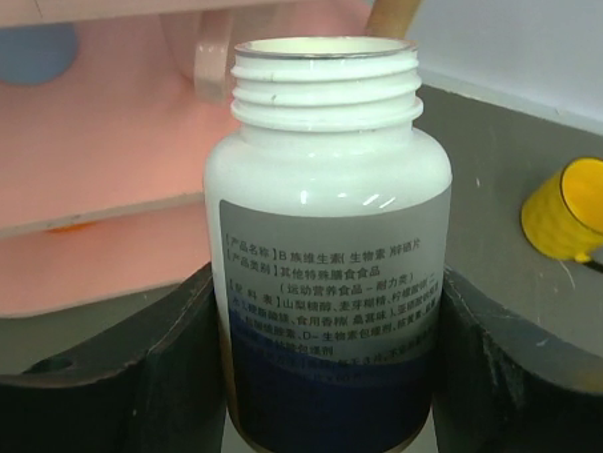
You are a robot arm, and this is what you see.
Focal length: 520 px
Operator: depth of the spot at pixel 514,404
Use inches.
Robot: 2.9 inches
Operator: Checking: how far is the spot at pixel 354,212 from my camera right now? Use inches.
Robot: 3.4 inches
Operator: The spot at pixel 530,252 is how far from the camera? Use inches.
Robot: 22.2 inches
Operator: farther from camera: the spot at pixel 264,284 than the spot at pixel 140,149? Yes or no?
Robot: no
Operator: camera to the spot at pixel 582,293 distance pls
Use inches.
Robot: 21.8 inches
